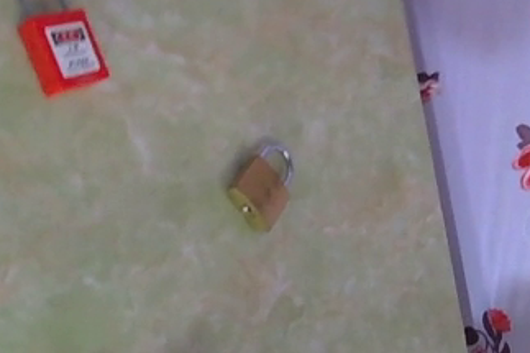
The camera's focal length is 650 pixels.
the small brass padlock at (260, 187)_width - 1.9 inches.
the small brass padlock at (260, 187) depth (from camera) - 19.6 inches.
